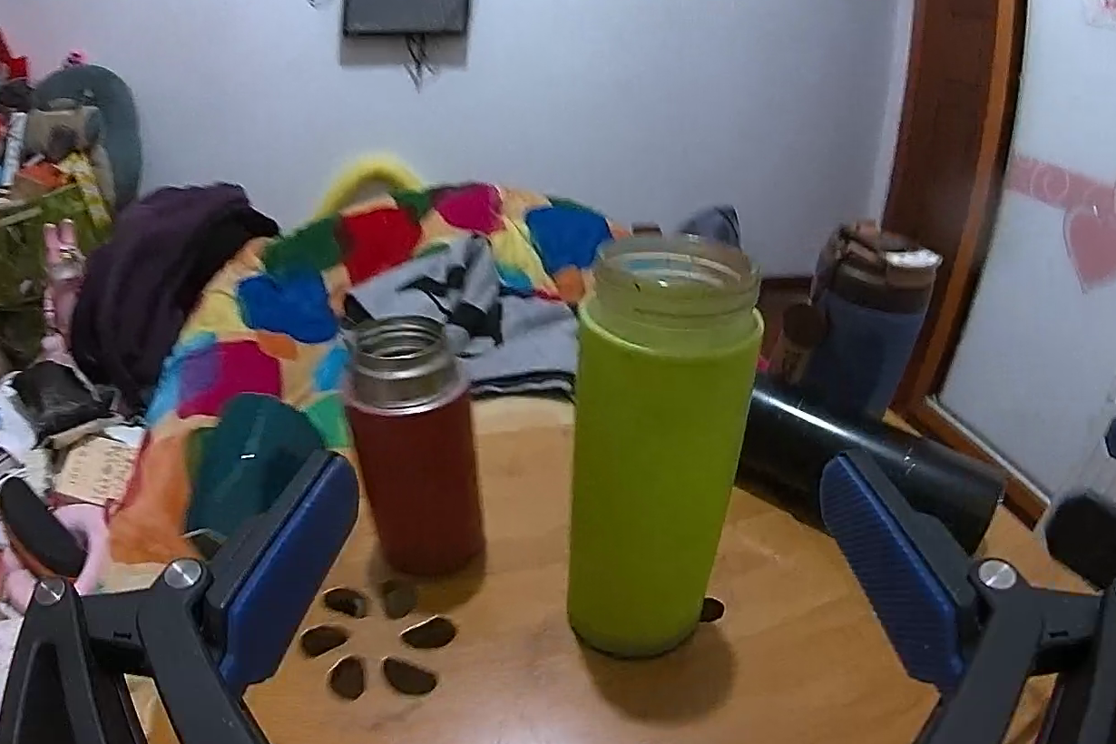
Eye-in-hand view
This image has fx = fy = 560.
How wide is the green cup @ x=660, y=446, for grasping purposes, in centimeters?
5.9 centimeters
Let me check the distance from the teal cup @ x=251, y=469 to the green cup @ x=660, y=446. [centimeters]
20.6 centimeters
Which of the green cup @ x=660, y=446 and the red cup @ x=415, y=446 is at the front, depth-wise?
the green cup
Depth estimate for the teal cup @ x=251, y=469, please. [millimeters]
233 millimeters
